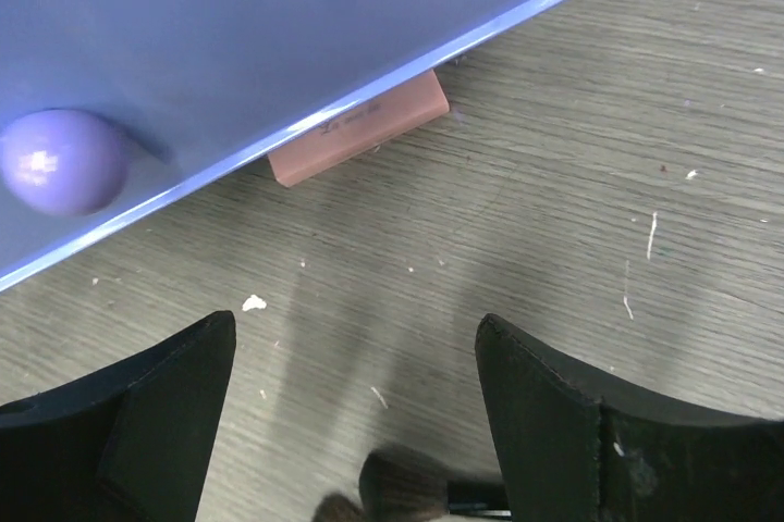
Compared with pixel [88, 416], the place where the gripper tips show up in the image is higher.
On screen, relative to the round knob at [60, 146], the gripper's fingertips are lower.
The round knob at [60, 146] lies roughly 9.5cm from the fingertips.
